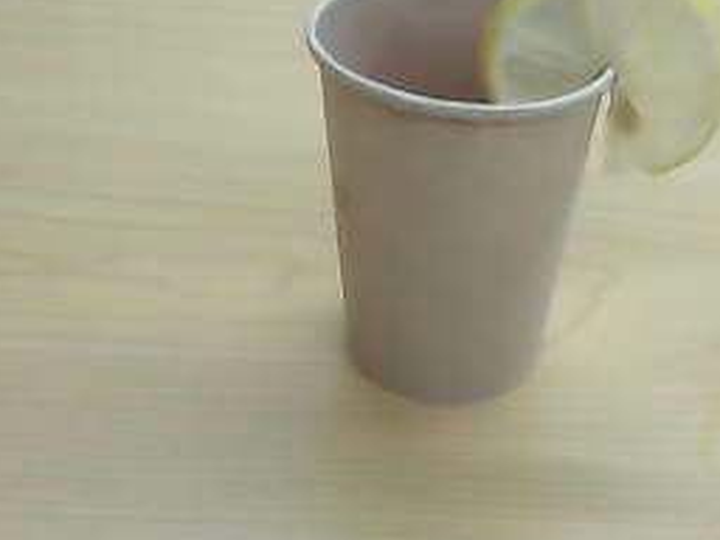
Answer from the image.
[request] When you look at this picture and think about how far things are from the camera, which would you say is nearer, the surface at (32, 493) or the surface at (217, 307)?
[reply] The surface at (32, 493).
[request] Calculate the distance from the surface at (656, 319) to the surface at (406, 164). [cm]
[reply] 11.5 centimetres.
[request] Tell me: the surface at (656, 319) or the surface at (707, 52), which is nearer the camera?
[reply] The surface at (707, 52).
